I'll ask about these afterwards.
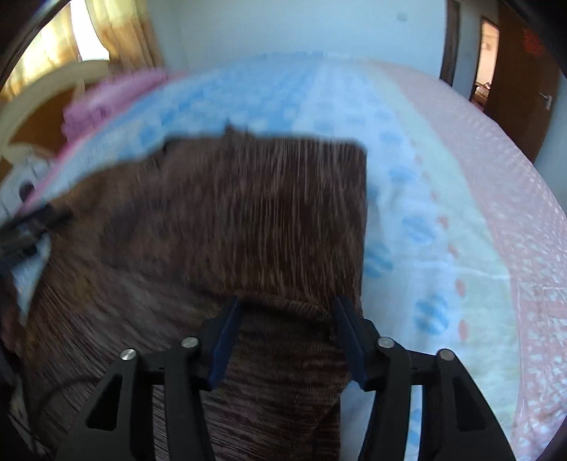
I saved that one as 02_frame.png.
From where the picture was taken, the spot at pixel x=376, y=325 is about 11.9 cm away.
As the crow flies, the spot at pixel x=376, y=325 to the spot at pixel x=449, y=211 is 13.8 cm.
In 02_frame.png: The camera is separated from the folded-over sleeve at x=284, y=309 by 12.2 cm.
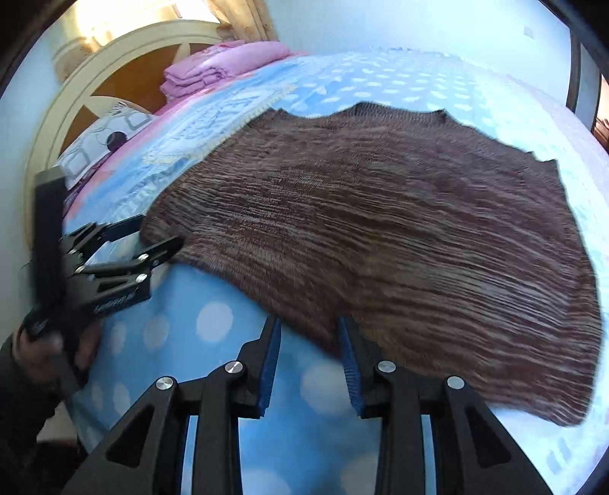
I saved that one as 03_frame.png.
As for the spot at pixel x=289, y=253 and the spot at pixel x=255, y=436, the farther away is the spot at pixel x=289, y=253.
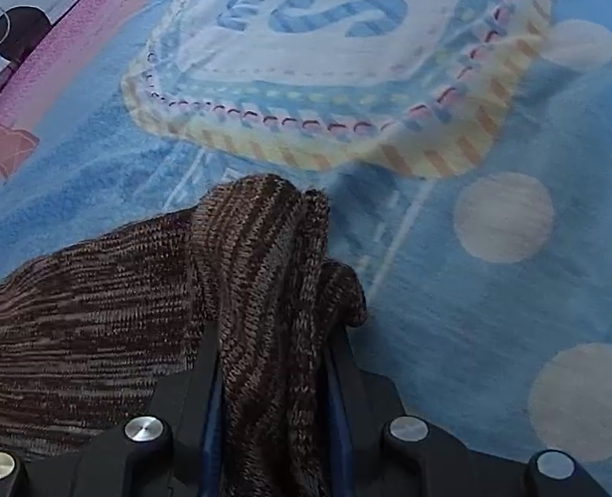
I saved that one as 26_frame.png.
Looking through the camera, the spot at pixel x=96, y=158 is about 27.8 cm away.
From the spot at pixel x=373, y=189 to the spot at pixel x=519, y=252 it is 5.4 cm.
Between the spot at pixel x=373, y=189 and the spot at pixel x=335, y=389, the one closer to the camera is the spot at pixel x=335, y=389.
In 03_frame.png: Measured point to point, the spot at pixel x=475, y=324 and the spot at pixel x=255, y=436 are 13.7 cm apart.
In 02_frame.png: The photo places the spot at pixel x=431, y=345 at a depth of 10.5 cm.
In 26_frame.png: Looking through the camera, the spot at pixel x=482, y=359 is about 11.7 cm away.
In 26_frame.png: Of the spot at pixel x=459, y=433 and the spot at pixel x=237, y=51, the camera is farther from the spot at pixel x=237, y=51.
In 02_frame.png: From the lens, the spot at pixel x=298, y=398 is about 9.5 cm away.
